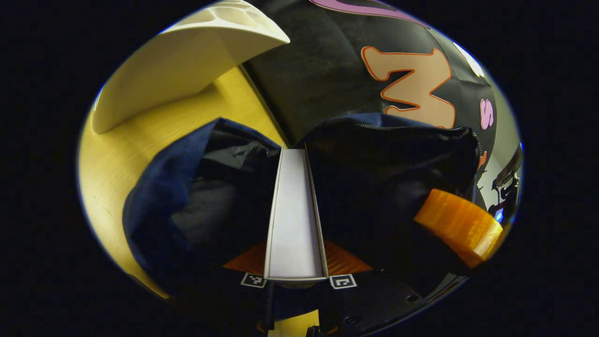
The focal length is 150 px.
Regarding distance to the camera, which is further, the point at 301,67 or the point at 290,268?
the point at 301,67

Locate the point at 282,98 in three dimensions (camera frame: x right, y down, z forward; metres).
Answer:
(-0.047, -0.227, 0.367)

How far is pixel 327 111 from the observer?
1.208 feet

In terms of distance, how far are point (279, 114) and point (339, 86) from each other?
0.195m

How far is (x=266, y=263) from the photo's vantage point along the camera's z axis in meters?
0.070

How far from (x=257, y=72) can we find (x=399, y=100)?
401 mm

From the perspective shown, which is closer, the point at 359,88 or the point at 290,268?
the point at 290,268

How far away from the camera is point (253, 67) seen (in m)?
0.314

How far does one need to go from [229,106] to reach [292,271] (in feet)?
1.057

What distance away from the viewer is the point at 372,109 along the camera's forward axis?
1.094ft

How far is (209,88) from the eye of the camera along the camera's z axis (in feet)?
0.688

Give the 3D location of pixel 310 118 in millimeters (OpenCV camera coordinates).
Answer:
(28, -167, 392)

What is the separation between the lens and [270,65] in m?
0.301

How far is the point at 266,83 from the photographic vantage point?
34.4cm

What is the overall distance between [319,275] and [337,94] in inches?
15.89

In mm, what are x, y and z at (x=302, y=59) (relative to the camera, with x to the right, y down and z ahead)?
(6, -315, 272)

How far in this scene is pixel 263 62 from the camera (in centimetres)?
29.7

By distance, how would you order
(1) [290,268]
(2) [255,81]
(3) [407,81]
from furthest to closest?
(2) [255,81], (3) [407,81], (1) [290,268]

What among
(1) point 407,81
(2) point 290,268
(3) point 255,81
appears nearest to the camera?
(2) point 290,268

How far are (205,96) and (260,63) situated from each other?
217 mm

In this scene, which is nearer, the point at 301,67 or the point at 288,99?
the point at 301,67

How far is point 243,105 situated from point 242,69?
0.548 ft

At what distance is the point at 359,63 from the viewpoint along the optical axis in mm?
250
